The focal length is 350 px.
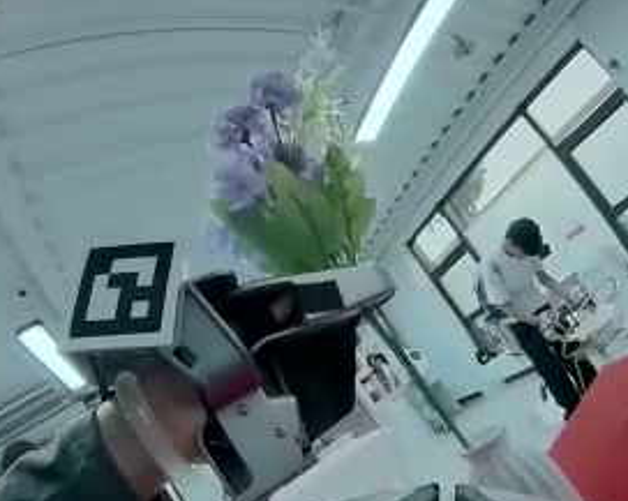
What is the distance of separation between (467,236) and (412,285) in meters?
0.999

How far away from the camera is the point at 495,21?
2.508 m

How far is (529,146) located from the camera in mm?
3176

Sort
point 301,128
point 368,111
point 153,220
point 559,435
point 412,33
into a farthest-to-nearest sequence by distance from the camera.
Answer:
point 153,220 → point 368,111 → point 412,33 → point 559,435 → point 301,128

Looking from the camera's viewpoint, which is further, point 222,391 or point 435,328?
point 435,328

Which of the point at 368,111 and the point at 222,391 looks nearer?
the point at 222,391

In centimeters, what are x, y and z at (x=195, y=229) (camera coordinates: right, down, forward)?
(-100.5, -18.6, 315.0)

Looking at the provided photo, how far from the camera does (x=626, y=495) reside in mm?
146

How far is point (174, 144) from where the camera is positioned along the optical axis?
2.370 metres

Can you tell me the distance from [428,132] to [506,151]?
89.0 centimetres

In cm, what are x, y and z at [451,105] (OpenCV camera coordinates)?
(128.4, -153.1, 333.8)

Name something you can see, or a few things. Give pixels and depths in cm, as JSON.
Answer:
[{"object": "flowers", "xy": [278, 165], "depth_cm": 22.7}]

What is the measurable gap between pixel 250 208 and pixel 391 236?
4.815 metres

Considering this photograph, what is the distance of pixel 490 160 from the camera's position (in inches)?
143.83

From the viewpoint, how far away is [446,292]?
4.489m

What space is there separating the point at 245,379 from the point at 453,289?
15.348 ft

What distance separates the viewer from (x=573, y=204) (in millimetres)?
2826

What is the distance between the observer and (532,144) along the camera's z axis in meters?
3.145
